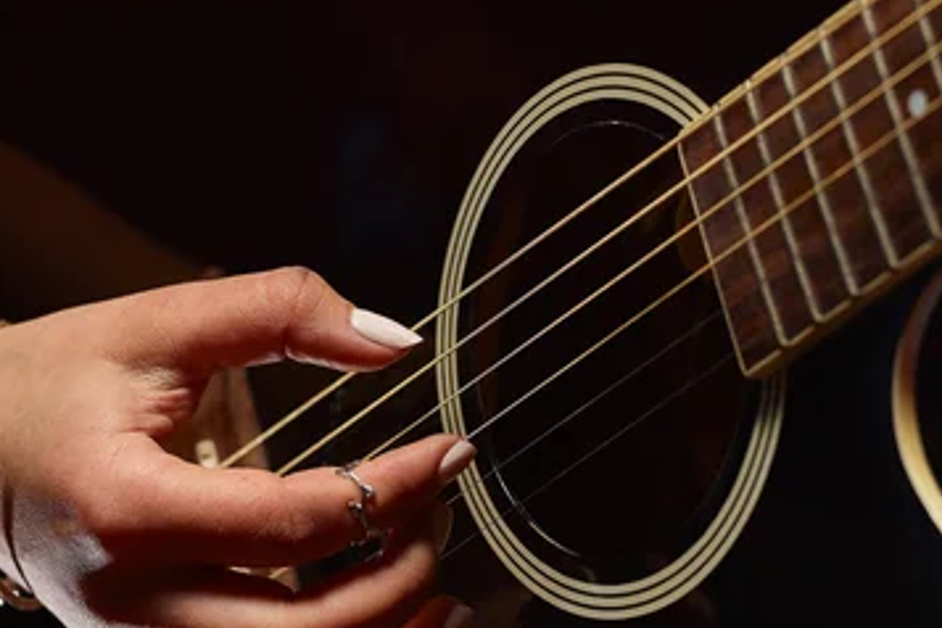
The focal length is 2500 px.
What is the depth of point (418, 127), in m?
0.557
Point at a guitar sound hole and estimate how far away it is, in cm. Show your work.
Pixel: (600, 357)
Edge pixels: (584, 125), (616, 579)
Span in the image = √((616 − 584)² + (579 − 125)²) = 455 px
True span ≈ 9.3 cm
Distance = focal length × true span / span in the image = 2500 × 9.3 / 455 = 51.1 cm
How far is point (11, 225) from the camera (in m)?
0.677
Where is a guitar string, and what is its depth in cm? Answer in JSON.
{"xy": [674, 291], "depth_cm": 49.4}
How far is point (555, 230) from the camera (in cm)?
52.1
